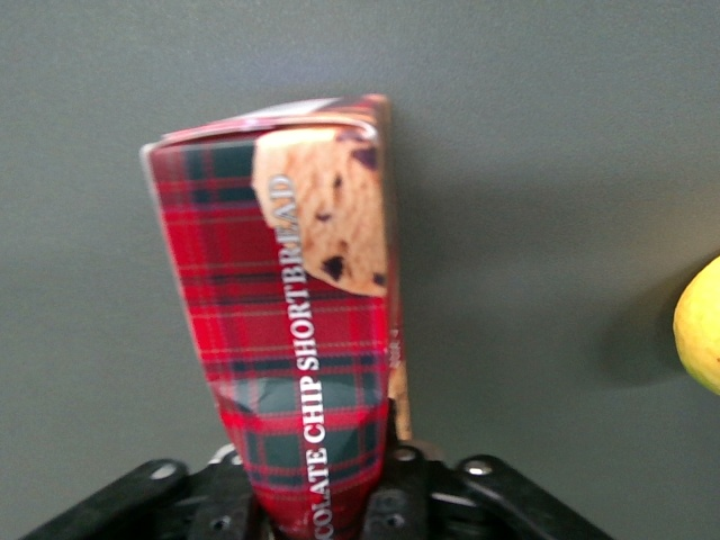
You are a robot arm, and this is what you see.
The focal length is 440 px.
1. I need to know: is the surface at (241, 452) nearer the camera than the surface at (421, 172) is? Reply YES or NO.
YES
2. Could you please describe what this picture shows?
A black robotic gripper holds a red plaid box of chocolate chip shortbread above a plain grey surface, with a yellow, fruit-like object partly visible at the right edge.
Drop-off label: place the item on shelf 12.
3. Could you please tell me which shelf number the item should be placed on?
The item should be placed on shelf 12.
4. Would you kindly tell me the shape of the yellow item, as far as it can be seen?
Rounded, with a curved edge
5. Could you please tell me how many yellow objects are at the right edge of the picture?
There is one yellow object at the right edge.
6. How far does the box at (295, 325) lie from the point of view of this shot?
7.8 cm
